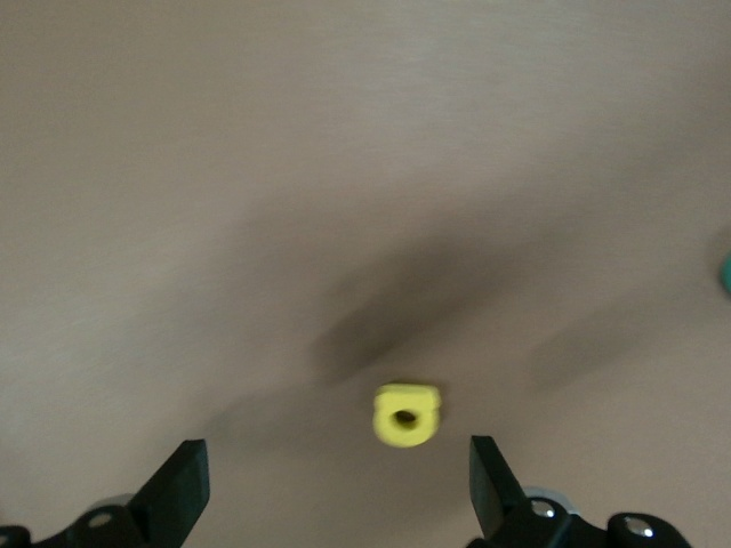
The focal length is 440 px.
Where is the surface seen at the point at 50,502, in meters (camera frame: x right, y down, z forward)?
(-0.156, 0.110, 0.215)

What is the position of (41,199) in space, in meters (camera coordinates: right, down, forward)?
(-0.130, -0.032, 0.174)

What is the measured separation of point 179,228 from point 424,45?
4.46 inches

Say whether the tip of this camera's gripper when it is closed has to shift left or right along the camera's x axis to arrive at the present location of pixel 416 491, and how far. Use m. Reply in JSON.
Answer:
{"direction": "right", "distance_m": 0.032}

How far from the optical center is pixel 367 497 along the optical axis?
20.1 cm

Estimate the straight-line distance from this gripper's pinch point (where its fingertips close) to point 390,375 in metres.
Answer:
0.035

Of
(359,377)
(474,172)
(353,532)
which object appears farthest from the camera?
(353,532)

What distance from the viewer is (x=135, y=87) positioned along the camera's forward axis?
16.0 cm

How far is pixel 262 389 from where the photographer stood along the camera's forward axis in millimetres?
190

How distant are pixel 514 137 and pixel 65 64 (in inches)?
6.47

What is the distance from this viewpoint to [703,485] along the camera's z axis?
0.612 feet

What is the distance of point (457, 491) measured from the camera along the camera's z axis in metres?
0.196

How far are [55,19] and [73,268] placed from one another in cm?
9.2

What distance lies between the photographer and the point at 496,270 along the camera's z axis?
0.553 ft

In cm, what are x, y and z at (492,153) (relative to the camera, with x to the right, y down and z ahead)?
(4.4, -4.5, 15.7)

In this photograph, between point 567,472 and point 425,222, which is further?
point 567,472

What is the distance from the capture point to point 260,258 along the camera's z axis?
174mm

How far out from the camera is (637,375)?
0.175 meters

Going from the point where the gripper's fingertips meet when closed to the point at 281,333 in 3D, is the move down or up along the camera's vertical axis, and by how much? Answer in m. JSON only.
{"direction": "up", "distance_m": 0.040}

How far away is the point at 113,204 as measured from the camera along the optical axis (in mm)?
173

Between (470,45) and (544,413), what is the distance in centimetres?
14.5

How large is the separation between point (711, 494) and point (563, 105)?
6.87 inches

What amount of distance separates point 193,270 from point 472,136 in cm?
11.9

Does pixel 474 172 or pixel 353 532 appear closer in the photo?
pixel 474 172

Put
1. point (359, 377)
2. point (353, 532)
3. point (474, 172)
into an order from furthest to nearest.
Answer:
point (353, 532), point (359, 377), point (474, 172)

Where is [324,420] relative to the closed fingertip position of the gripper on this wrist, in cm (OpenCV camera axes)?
(-0.9, -0.1, 2.7)

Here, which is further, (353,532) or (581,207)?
(353,532)
